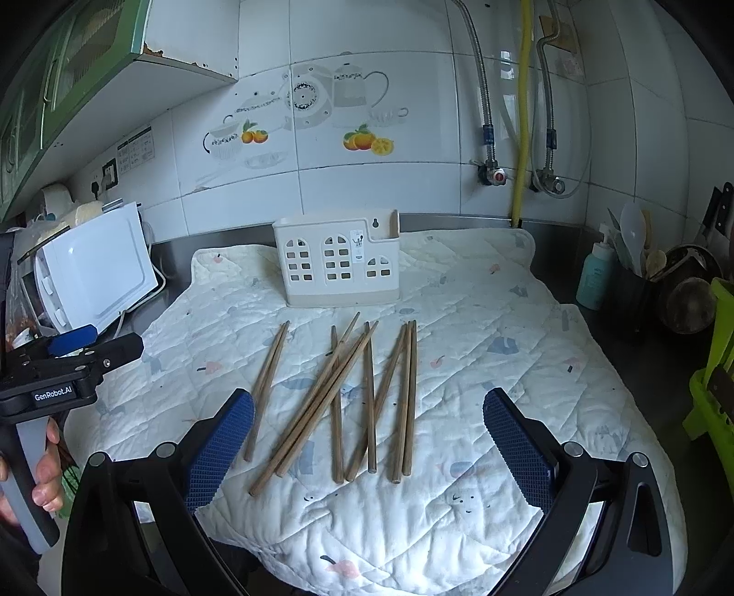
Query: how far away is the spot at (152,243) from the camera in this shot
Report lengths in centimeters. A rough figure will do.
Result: Roughly 63 cm from the viewpoint.
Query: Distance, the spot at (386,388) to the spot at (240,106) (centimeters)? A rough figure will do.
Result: Estimated: 63 cm.
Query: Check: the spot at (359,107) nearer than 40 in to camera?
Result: yes
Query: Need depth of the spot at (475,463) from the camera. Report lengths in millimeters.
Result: The depth is 205 mm.
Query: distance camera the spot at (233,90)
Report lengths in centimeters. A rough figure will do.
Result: Depth: 43 cm.
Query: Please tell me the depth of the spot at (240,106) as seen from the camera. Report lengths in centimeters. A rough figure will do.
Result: 45 cm.
